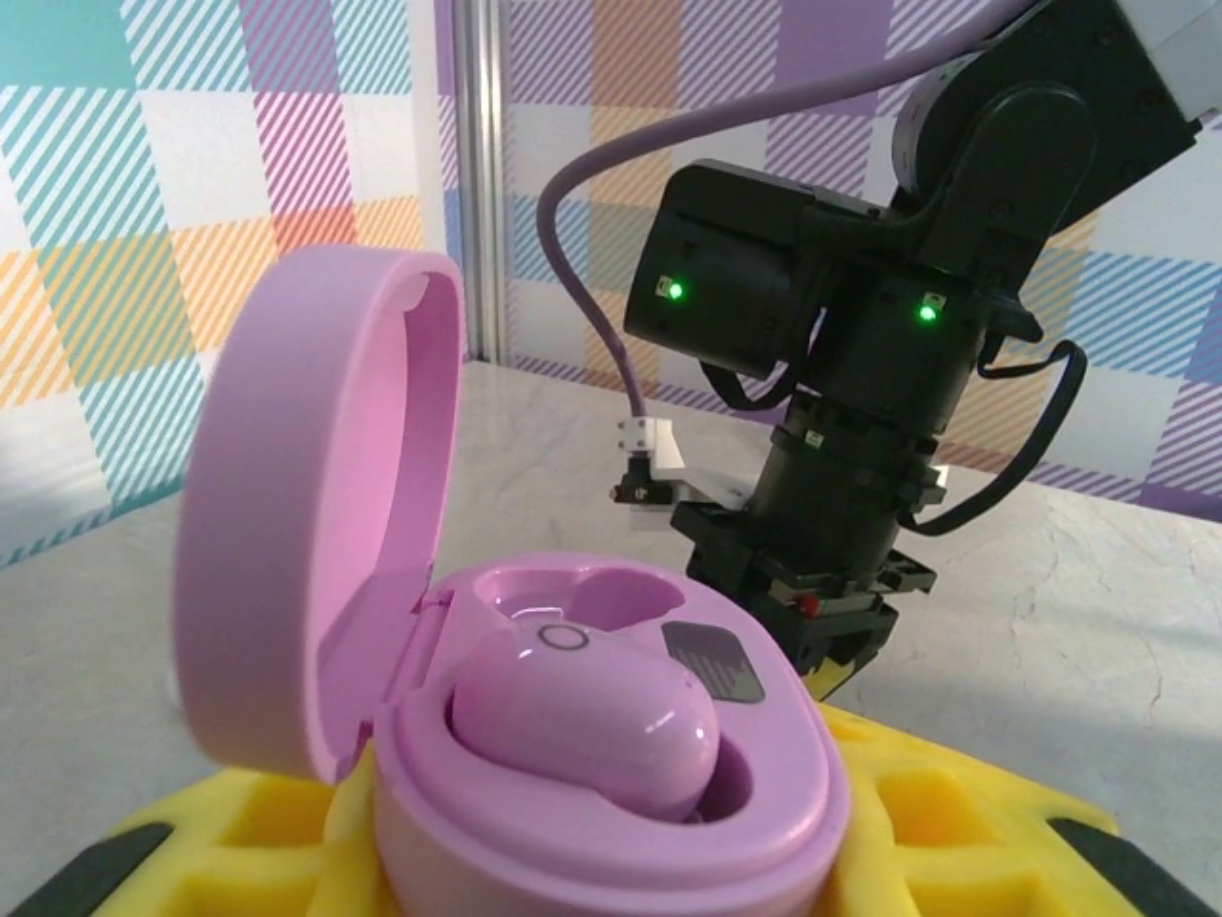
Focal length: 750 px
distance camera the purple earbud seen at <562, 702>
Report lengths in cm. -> 5.6
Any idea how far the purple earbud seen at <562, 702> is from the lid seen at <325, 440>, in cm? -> 2.6
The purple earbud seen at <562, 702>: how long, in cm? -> 2.2
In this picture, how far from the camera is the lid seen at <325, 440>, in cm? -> 4.6
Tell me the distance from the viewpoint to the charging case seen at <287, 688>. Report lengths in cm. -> 5.0
